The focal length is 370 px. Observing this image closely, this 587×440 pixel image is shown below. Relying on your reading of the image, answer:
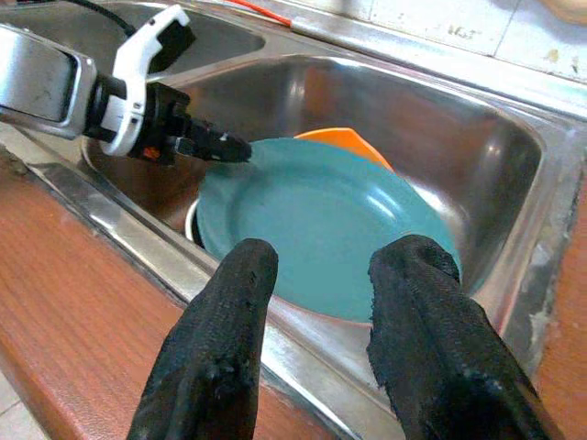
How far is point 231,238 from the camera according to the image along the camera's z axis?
1.028 ft

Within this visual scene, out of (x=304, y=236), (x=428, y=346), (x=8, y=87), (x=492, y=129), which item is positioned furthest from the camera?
(x=492, y=129)

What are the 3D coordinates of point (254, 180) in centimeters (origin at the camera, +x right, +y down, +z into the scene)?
(-3.9, -3.7, 36.7)

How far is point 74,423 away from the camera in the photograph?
5.63 inches

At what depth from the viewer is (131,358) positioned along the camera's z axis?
0.164 metres

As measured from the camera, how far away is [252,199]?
0.355 meters

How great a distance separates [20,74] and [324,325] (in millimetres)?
225

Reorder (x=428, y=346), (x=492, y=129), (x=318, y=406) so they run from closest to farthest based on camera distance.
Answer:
(x=428, y=346) < (x=318, y=406) < (x=492, y=129)

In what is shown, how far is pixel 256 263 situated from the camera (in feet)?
0.298

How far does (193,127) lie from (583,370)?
0.915ft

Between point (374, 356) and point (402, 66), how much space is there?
0.480 meters

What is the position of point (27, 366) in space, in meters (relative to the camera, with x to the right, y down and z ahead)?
(-0.115, 0.064, 0.159)

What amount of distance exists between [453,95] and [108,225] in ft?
1.277

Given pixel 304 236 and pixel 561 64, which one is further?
pixel 561 64

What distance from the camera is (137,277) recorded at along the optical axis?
0.201m

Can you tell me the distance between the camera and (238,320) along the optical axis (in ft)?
0.225

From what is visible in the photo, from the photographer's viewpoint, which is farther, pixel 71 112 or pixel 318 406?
pixel 71 112

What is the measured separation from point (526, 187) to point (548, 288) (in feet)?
0.424

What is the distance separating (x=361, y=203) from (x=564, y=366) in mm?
234

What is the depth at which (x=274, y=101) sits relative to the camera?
0.500m

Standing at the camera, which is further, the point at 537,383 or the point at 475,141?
the point at 475,141

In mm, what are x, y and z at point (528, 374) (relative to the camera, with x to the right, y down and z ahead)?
(106, 71, 165)

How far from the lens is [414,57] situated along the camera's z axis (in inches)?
19.20
